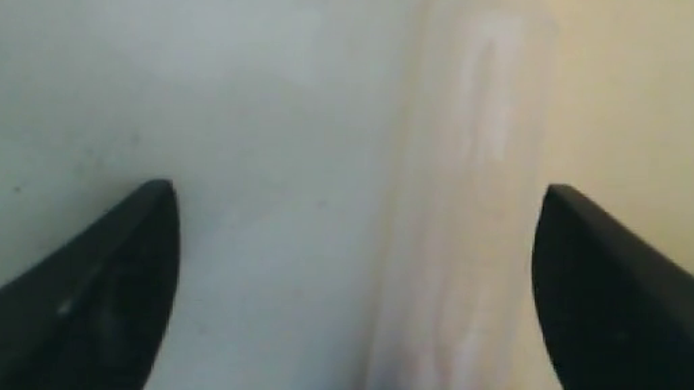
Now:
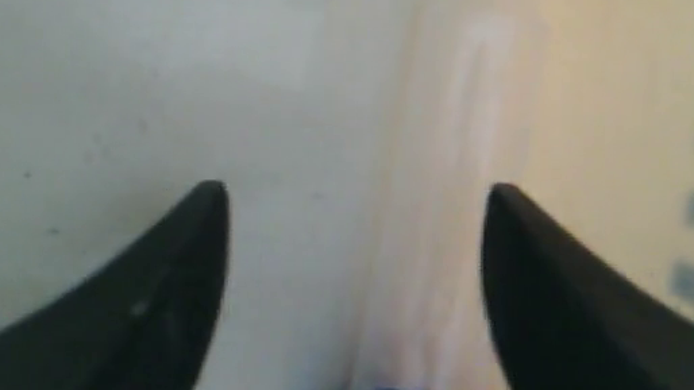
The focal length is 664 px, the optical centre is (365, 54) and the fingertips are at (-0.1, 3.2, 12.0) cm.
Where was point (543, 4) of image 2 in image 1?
[555, 3]
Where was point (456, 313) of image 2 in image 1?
[474, 323]
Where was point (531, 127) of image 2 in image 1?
[544, 129]
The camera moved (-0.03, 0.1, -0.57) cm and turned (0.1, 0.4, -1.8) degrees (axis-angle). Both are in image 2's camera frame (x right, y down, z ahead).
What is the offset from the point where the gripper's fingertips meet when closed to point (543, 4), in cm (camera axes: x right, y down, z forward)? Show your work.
In image 1: (555, 3)
Lens distortion: small
Without the rotation = (555, 3) rotated by (-0.1, -0.4, 1.8) degrees = (551, 10)
Disparity in x = 551 - 543 = 8 px, too small to triangulate
Depth ≈ 15.5 cm
Right of the camera = (x - centre x) · depth / focal length = (543 - 365) · 15.5 / 664 = 4.2 cm
Down from the camera = (y - centre y) · depth / focal length = (4 - 54) · 15.5 / 664 = -1.2 cm
Offset = (right, down, depth) - fingertips = (4.2, -1.2, 15.5) - (-0.1, 3.2, 12.0) = (4.3, -4.4, 3.5) cm
Would closing now pinch that exact spot? no
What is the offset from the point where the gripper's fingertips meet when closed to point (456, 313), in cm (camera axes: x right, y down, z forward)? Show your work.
In image 1: (474, 323)
Lens distortion: small
Without the rotation = (474, 323) rotated by (-0.1, -0.4, 1.8) degrees = (461, 327)
Disparity in y = 327 - 313 = 14 px
Pixels from centre = 327 - 54 = 273 px
Depth = (focal length · move down - pixels from centre · move ahead) / disparity = (664 · 0.1 - 273 · (-0.57)) / 14 = (66.4 - (-155.61)) / 14 = 222.01 / 14 = 15.9 cm
Right of the camera = (x - centre x) · depth / focal length = (456 - 365) · 15.9 / 664 = 2.2 cm
Down from the camera = (y - centre y) · depth / focal length = (313 - 54) · 15.9 / 664 = 6.2 cm
Offset = (right, down, depth) - fingertips = (2.2, 6.2, 15.9) - (-0.1, 3.2, 12.0) = (2.3, 3.0, 3.9) cm
Would closing now pinch that exact spot? no
